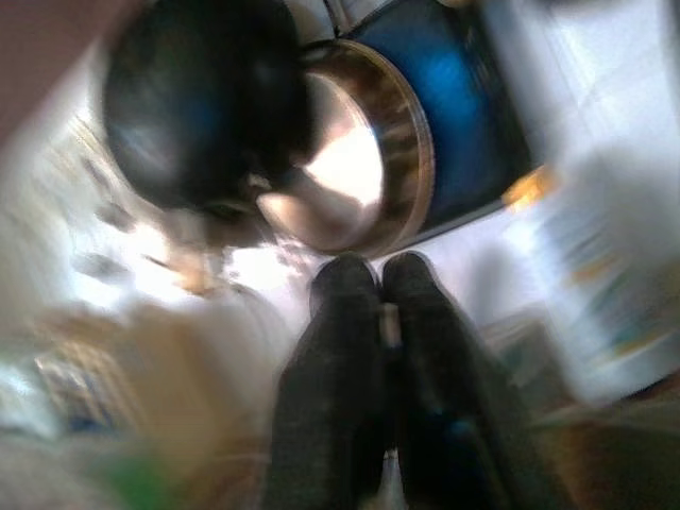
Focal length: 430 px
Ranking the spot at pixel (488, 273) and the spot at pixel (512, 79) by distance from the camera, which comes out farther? The spot at pixel (488, 273).
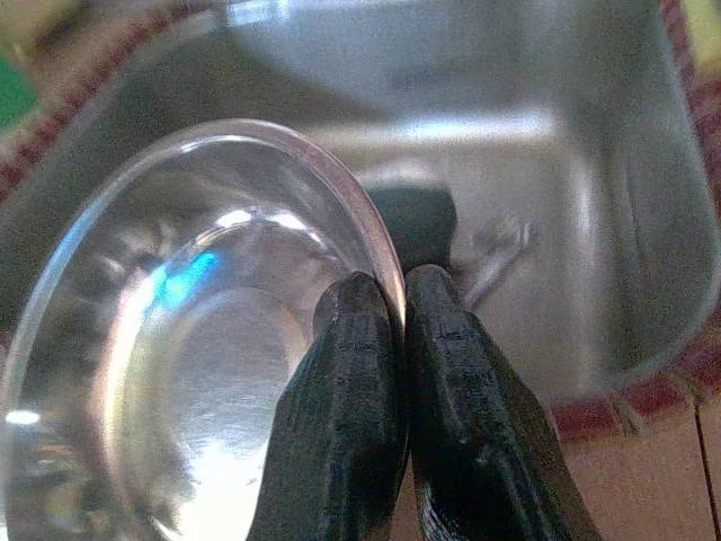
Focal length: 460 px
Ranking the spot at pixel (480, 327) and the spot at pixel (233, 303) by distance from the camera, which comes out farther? The spot at pixel (233, 303).
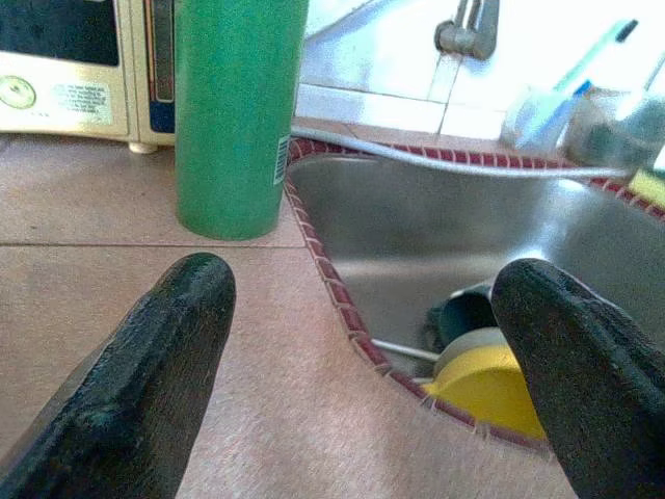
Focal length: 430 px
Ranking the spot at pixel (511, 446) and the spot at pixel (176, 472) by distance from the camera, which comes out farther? The spot at pixel (511, 446).
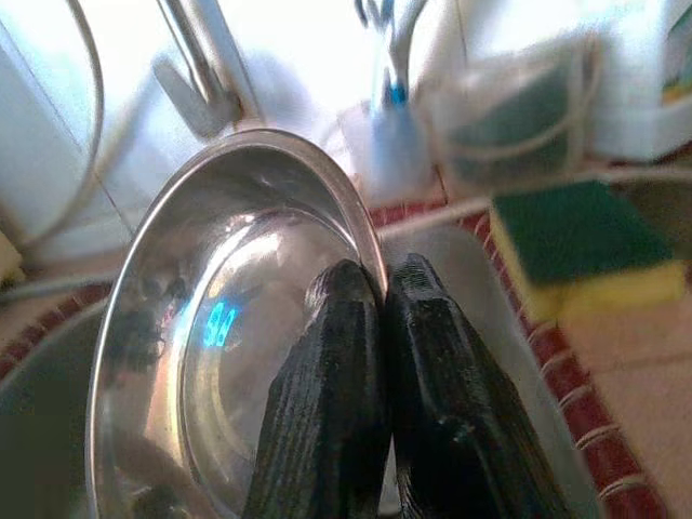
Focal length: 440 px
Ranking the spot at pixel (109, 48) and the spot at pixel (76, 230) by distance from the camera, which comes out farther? The spot at pixel (76, 230).
